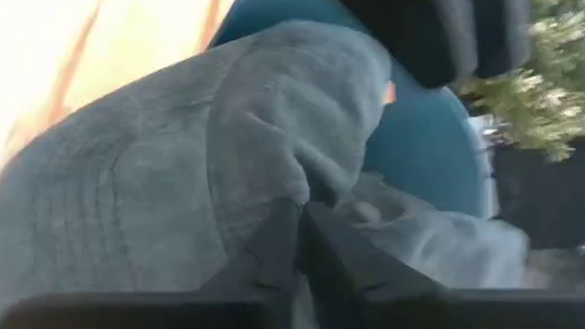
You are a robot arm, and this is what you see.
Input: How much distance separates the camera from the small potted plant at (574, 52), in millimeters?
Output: 255
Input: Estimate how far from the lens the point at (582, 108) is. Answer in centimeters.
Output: 27.3
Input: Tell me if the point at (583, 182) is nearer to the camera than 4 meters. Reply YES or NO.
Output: YES
